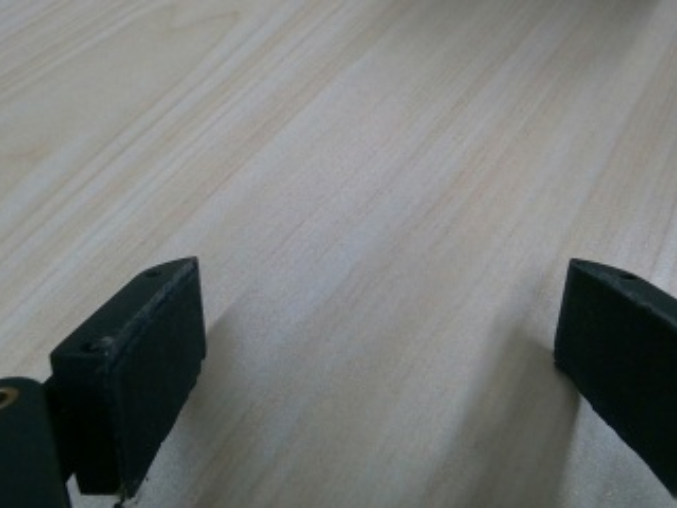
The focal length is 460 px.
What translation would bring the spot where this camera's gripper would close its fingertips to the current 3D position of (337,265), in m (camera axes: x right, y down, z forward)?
(-0.010, -0.005, 0.002)

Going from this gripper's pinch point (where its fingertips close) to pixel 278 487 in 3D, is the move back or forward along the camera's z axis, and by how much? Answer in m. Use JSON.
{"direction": "back", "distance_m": 0.021}

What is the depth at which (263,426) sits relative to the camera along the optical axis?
0.098 metres

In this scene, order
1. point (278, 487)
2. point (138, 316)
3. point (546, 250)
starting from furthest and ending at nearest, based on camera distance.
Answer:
point (546, 250) → point (278, 487) → point (138, 316)

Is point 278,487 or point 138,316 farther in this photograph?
point 278,487

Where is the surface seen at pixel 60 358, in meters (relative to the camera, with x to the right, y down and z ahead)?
(-0.034, 0.013, 0.056)

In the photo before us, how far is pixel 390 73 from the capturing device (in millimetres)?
148

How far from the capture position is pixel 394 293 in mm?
112

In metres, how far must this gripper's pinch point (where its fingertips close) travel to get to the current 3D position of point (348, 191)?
0.029

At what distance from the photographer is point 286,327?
0.108m

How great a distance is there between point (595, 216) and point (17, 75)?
18.1 centimetres

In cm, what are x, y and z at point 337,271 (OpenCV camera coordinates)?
(0.0, 0.4, 11.5)

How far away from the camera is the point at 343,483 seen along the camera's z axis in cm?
9.3

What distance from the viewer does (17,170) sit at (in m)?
0.130

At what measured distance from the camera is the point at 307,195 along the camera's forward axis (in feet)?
0.412

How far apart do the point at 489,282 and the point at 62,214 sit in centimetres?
11.3

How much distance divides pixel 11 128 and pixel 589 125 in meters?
0.174

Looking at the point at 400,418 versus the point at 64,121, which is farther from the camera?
the point at 64,121

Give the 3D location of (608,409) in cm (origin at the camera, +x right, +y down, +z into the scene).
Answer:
(4.7, 2.7, 7.9)

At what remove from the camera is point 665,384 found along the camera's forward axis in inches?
2.62

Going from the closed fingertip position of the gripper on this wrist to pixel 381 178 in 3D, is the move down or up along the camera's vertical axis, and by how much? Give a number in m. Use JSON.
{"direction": "up", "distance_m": 0.028}

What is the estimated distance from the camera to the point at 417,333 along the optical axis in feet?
0.353

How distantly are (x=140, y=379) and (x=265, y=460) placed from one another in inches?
1.64

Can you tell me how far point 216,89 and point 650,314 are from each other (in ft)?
0.425

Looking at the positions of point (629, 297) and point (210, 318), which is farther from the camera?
point (210, 318)

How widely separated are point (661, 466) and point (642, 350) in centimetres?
1.7

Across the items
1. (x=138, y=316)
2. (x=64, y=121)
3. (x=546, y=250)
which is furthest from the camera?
(x=64, y=121)
